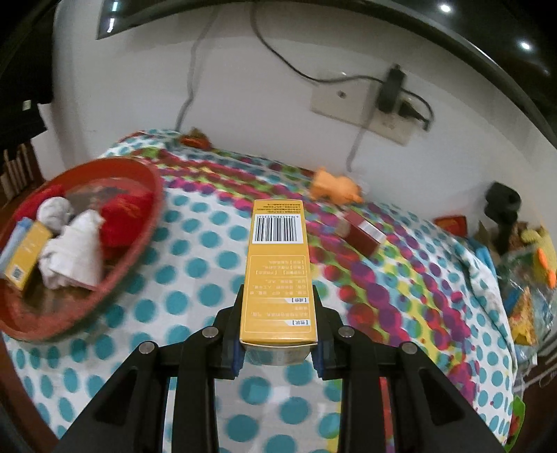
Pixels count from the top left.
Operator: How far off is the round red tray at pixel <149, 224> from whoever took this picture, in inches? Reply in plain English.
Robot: The distance between the lens and the round red tray at pixel <149, 224> is 7.1 inches.
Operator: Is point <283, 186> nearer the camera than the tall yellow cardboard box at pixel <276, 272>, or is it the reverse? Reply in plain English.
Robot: Between point <283, 186> and the tall yellow cardboard box at pixel <276, 272>, the one that comes first in depth is the tall yellow cardboard box at pixel <276, 272>.
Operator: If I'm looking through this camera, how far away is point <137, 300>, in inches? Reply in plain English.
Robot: Seen from the camera, point <137, 300> lies at a depth of 6.4 inches.
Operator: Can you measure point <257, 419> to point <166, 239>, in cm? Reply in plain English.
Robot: The distance from point <257, 419> to point <166, 239> is 20.2 centimeters.
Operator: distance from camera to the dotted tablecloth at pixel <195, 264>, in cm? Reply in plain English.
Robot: The camera is separated from the dotted tablecloth at pixel <195, 264> by 20.6 centimeters.
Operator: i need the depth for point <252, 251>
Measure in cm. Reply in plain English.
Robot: The camera is separated from point <252, 251> by 9.9 centimeters.
